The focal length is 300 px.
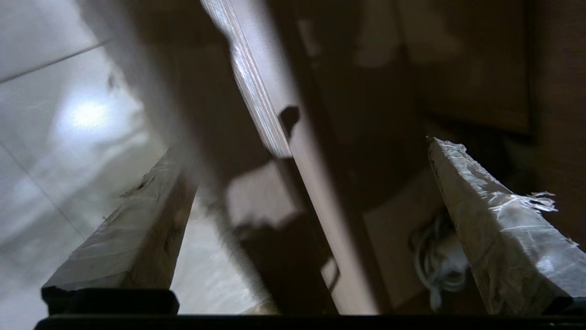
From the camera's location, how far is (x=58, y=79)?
386mm

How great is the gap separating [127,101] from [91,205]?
17.0 cm

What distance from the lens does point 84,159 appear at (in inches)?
16.64

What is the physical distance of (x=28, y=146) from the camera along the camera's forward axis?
398 millimetres

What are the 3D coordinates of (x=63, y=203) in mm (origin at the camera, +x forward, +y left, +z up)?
(431, 347, -56)

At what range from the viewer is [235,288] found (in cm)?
53.9

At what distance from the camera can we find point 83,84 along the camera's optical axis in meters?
0.397

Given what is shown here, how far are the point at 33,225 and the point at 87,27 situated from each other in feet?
0.978

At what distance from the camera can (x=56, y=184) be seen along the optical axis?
1.383 ft

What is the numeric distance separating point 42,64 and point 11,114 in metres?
0.080

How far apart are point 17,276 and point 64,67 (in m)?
0.331

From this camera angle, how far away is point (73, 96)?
0.397 metres

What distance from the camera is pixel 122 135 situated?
43.0 centimetres

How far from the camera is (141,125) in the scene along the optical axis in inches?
17.25

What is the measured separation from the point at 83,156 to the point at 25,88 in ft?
0.354

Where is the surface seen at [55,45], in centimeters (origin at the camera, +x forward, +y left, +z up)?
(37.6, 31.3, 15.7)

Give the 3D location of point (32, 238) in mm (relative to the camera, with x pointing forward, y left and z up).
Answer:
(435, 398, -110)

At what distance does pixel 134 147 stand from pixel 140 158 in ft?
0.065
